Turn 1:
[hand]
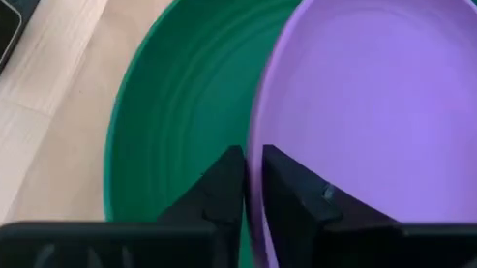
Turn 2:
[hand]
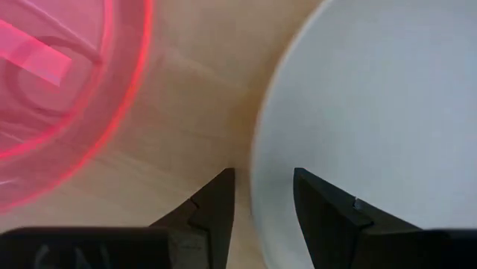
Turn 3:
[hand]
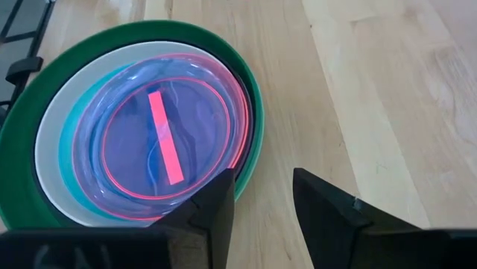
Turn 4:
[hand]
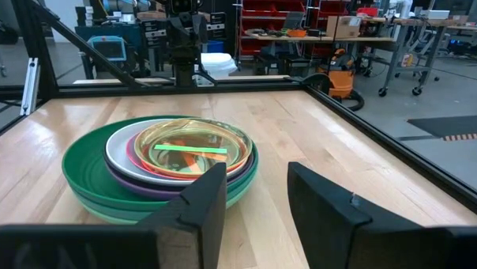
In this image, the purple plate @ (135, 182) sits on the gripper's left.
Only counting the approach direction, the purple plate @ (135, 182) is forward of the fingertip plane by 0.11 m.
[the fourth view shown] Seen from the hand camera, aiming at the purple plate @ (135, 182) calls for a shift down.
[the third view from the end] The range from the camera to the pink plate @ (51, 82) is 0.08 m.
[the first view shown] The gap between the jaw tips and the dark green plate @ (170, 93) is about 0.07 m.
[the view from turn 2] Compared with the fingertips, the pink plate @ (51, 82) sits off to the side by 0.07 m to the left.
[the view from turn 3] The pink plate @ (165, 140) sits 0.14 m from the gripper's fingertips.
